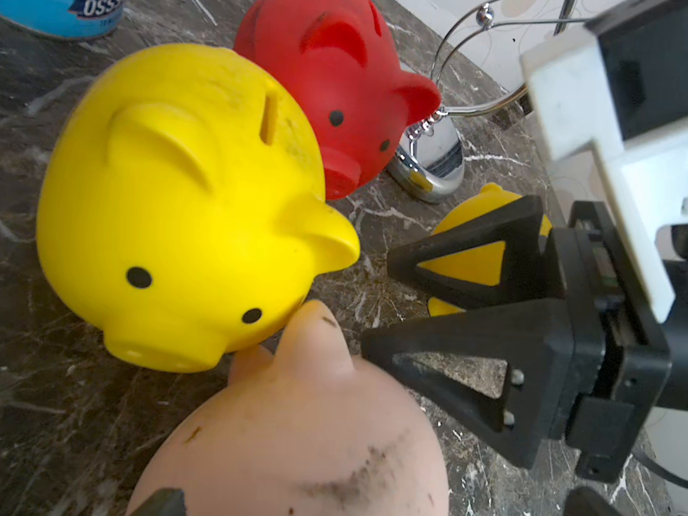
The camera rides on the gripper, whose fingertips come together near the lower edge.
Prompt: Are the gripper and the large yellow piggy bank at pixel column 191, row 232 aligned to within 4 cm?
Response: no

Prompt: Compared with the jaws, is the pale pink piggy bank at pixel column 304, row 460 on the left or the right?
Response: left

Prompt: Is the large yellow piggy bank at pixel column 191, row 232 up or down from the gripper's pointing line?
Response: up

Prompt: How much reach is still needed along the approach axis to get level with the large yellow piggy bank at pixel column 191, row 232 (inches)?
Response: approximately 2.0 in

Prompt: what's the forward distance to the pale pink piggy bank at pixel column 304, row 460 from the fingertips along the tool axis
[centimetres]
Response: approximately 2.1 cm

